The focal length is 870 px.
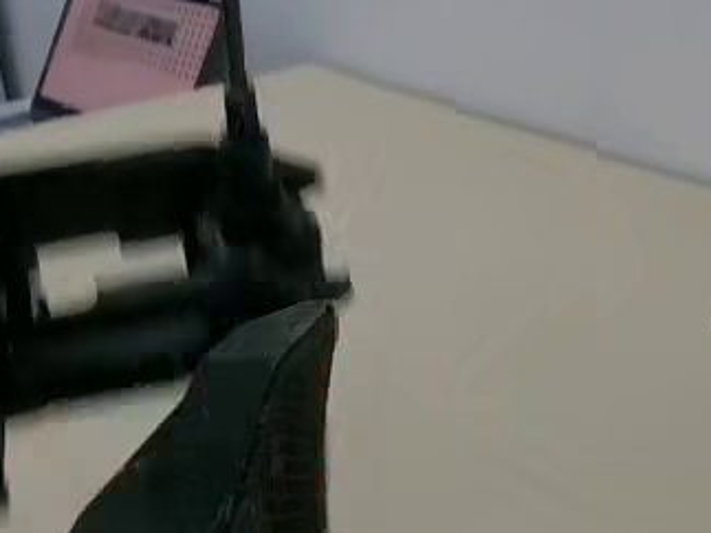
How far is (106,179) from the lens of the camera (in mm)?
186

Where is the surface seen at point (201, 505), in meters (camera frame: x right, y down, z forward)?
(-0.011, 0.017, 0.065)

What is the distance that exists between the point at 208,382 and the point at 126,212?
0.119 meters

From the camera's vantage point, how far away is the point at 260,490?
0.070m

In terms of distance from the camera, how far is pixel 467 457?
1.298 ft

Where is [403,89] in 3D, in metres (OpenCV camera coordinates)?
(0.050, -0.179, 0.874)

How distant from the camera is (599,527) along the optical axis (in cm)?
35.5

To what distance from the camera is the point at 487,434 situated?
16.03 inches

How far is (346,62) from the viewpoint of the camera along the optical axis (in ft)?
3.035

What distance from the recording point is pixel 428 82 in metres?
0.868

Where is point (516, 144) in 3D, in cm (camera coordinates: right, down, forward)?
(14.0, -10.7, 74.5)

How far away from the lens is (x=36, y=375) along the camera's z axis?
0.163 metres

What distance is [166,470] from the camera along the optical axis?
0.225ft
